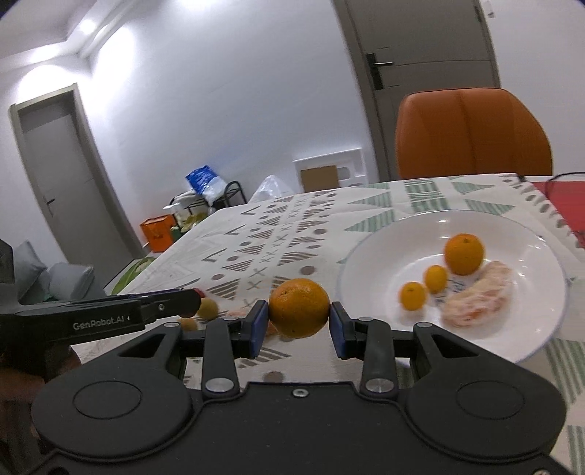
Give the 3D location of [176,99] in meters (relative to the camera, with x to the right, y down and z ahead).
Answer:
(-0.955, -1.091, 1.730)

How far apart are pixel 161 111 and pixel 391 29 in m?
1.787

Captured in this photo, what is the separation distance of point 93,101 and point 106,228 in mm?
1343

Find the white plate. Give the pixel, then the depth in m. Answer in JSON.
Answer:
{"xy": [380, 256], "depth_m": 0.268}

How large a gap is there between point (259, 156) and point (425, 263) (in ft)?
5.693

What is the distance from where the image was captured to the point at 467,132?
60.0 centimetres

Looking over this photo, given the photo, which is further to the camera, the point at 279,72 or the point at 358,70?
the point at 279,72

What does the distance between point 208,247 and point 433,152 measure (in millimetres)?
567

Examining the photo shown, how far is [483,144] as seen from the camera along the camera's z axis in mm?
590

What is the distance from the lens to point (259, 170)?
1.883 metres

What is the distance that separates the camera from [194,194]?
1.972m

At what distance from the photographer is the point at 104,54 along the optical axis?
63.79 inches

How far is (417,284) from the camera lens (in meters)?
0.213

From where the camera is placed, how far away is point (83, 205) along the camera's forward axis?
6.599 ft

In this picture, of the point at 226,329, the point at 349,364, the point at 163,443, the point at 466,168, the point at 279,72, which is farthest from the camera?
the point at 279,72

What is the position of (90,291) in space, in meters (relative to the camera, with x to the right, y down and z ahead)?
(-1.229, 0.291, 1.232)

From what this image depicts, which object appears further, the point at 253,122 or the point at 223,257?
the point at 253,122

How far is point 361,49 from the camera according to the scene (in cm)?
126.1

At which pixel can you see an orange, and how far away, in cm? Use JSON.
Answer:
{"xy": [299, 308], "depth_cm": 12.4}
